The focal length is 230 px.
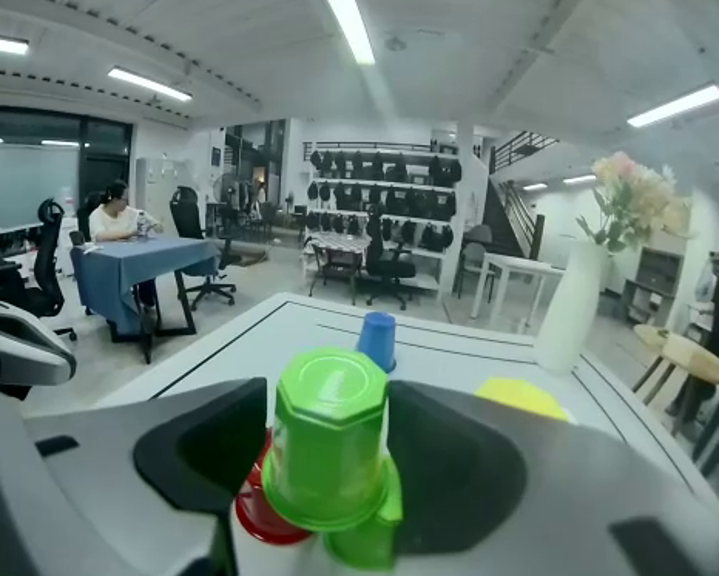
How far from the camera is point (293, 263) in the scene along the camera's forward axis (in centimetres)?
404.2

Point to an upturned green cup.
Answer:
[327,443]

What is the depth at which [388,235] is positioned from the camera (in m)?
3.038

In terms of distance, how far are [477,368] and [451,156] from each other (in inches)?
117.37

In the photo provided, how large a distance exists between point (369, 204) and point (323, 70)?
1966mm

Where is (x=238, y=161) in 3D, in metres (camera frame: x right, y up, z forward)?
(-2.743, 2.915, 4.425)

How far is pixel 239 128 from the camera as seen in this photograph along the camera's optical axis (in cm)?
424.7

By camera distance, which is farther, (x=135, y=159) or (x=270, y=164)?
(x=270, y=164)

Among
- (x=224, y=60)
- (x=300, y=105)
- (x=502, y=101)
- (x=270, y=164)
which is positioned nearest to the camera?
(x=224, y=60)

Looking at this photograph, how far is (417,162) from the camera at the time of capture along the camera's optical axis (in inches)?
107.88

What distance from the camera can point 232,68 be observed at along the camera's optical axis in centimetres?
203.8

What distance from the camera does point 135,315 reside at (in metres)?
0.892

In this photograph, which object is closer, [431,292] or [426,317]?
[426,317]

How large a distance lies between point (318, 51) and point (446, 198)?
2379 mm

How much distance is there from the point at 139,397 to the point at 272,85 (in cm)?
418.4

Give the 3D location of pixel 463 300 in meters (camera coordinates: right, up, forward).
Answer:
(1.477, -0.186, 3.222)

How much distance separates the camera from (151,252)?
964 millimetres

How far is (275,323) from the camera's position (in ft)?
1.435
